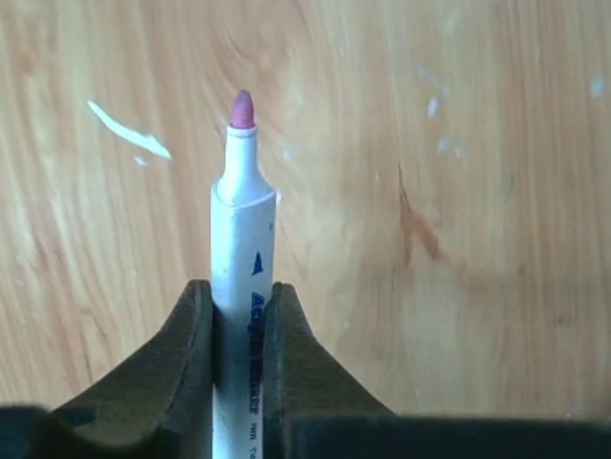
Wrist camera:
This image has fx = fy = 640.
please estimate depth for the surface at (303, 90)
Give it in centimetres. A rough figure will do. about 19 centimetres
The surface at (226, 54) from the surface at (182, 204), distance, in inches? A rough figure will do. about 2 inches
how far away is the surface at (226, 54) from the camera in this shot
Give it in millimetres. about 190 millimetres
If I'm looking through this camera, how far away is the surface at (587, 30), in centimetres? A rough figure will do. about 16 centimetres
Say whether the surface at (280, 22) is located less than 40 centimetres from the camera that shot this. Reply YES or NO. YES
